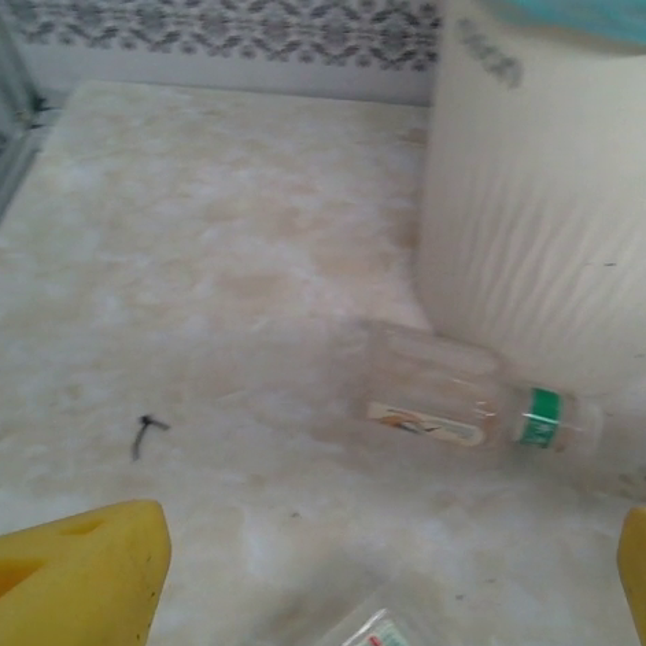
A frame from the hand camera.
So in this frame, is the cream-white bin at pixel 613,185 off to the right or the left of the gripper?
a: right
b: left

a: right

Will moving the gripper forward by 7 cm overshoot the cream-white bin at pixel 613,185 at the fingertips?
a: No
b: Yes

a: No

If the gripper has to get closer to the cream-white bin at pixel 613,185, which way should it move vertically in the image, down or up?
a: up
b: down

a: up

